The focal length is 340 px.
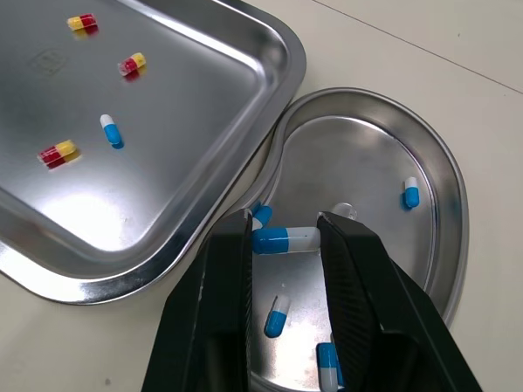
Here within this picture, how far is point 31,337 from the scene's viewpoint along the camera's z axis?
15.5 centimetres

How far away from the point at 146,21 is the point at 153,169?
0.125m

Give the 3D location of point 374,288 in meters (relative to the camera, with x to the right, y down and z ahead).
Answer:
(0.022, 0.018, 0.065)

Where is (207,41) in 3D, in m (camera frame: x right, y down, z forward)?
(-0.039, -0.111, 0.243)

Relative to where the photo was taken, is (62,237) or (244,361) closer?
(244,361)

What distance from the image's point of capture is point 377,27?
0.916 feet

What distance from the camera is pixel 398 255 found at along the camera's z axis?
0.192m

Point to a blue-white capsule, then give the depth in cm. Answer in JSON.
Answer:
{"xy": [284, 240], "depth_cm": 9.9}

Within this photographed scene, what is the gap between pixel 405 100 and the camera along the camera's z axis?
24.5 centimetres

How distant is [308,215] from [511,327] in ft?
0.392

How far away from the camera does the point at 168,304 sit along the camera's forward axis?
66 mm

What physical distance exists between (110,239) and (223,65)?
0.140 m

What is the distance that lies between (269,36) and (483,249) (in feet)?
0.612

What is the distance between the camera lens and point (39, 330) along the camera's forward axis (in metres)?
0.157

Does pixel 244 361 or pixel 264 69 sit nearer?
pixel 244 361

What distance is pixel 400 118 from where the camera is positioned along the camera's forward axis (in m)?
0.220

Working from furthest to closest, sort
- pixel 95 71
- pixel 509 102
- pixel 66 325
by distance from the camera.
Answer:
pixel 509 102 → pixel 95 71 → pixel 66 325

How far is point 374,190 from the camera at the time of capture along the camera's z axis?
0.209 m
